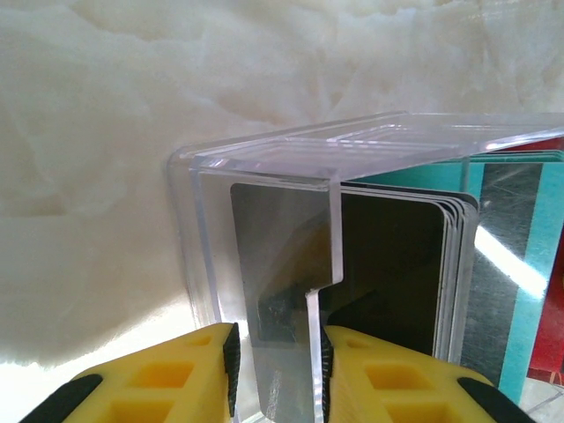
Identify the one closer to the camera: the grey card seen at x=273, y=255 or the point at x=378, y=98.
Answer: grey card seen at x=273, y=255
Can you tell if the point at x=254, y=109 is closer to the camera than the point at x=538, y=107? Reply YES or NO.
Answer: YES
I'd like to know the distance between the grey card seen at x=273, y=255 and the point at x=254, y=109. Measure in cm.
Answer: 4.5
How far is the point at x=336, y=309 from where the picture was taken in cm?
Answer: 8.4
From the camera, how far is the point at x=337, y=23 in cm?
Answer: 10.9
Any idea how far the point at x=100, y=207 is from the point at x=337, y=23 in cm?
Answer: 9.0
